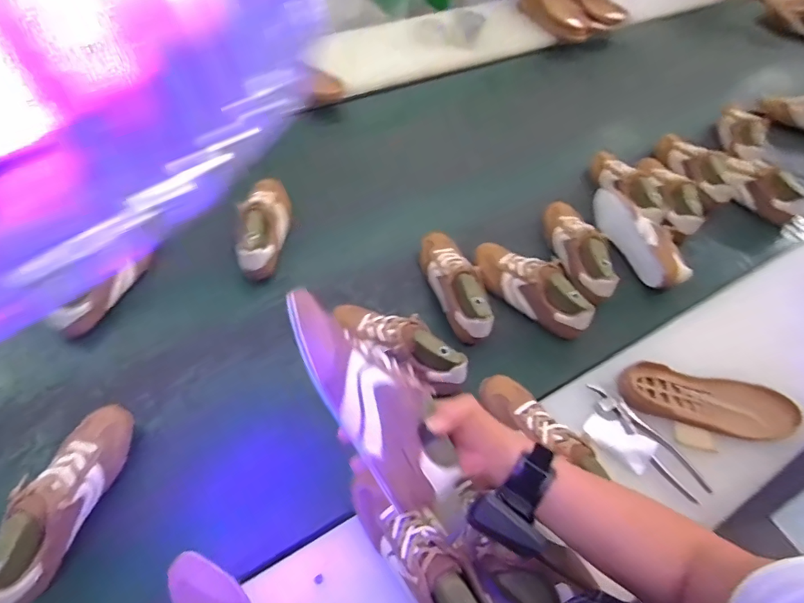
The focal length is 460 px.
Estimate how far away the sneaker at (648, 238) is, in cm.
91.9
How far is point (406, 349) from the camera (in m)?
0.693
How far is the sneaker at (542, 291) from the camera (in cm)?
81.8
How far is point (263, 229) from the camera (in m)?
0.811
